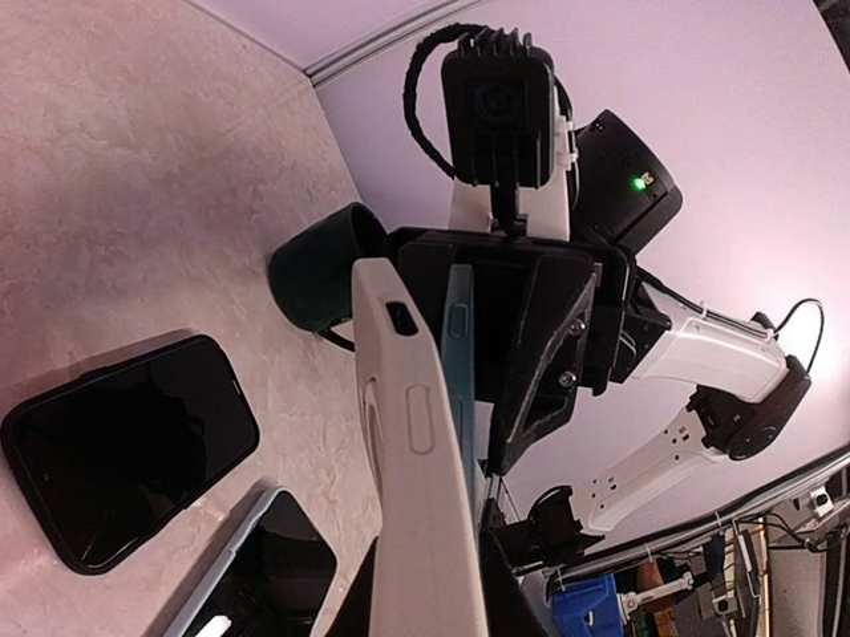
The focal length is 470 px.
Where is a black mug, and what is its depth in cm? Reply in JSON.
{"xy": [311, 266], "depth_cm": 35.2}
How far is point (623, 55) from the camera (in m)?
0.62
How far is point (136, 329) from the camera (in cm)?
21.9
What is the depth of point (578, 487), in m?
0.57
